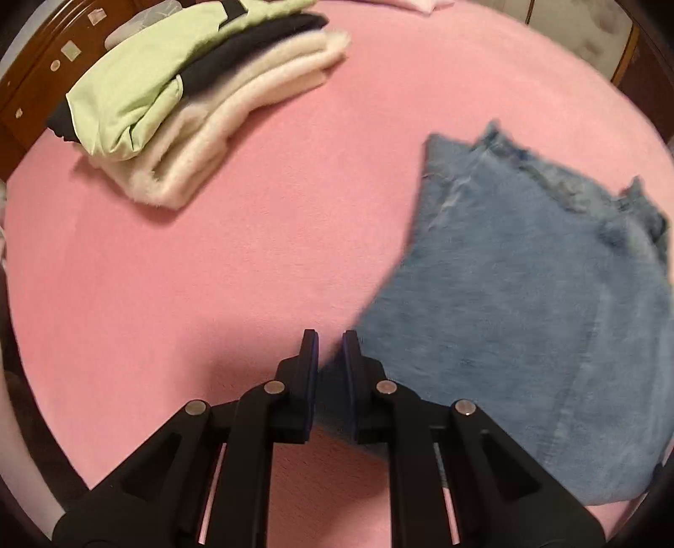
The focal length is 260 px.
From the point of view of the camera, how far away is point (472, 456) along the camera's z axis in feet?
0.157

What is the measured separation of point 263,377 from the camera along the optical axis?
0.136 meters

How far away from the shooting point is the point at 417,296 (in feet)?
0.432

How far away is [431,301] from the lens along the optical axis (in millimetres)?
131

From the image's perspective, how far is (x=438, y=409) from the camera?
2.63 inches

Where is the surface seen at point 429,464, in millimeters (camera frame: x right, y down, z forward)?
(23, 47, 46)

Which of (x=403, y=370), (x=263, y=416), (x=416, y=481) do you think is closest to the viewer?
(x=416, y=481)

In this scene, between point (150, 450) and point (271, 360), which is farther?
point (271, 360)

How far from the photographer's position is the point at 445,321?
0.128 meters

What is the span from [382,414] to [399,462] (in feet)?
0.069

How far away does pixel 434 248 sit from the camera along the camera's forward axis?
140 millimetres

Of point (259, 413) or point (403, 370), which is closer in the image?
point (259, 413)

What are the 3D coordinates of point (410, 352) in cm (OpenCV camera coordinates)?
(3.8, 4.2, 12.3)

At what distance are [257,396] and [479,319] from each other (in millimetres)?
120

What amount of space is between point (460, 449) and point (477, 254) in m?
0.118

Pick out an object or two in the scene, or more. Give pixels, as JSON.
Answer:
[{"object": "folded jeans", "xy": [527, 321]}]

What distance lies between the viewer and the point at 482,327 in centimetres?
12.6
